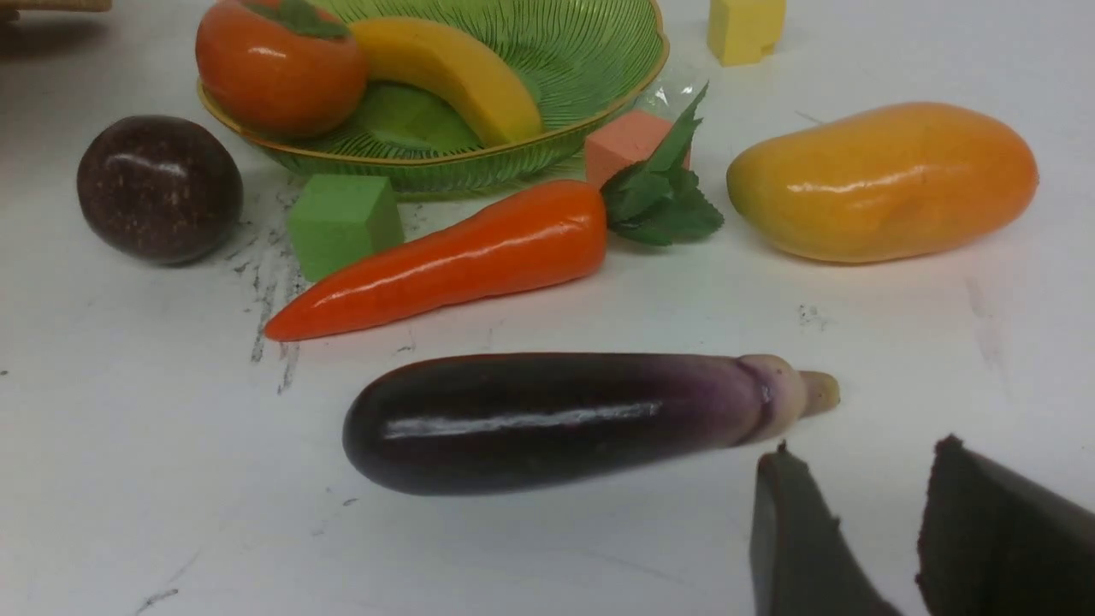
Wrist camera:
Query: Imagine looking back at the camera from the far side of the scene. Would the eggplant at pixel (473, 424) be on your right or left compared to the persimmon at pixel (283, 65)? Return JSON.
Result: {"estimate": "left"}
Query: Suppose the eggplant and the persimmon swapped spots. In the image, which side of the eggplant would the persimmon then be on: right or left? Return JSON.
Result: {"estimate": "right"}
